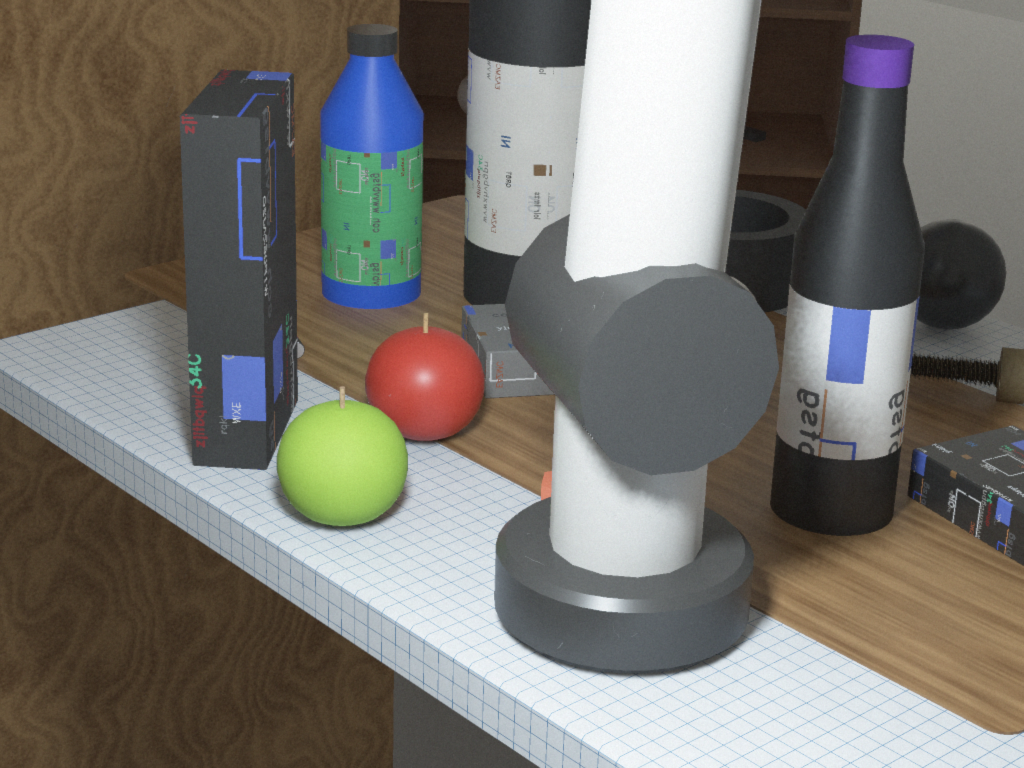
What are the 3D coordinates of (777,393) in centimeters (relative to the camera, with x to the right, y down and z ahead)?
(14.8, 0.5, 109.3)

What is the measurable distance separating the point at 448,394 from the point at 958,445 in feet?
0.836

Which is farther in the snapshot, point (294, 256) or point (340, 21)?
point (340, 21)

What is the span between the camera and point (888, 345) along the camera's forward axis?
0.900 m

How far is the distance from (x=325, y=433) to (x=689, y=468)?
0.195 m

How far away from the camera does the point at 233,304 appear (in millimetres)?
951

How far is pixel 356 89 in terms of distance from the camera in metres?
1.154

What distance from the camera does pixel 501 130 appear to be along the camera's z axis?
1.148 meters

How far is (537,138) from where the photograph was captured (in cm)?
114.3

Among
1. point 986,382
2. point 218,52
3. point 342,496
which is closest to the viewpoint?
point 342,496

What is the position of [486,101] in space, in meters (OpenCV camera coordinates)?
(-0.015, -0.165, 1.149)

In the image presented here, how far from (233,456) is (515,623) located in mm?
218

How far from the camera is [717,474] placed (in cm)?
99.4

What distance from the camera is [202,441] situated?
0.981 metres

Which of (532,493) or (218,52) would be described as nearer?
(532,493)

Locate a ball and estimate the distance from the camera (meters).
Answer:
[959, 274], 1.156 meters

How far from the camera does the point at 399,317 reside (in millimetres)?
1183

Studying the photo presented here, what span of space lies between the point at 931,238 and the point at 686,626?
1.455 feet
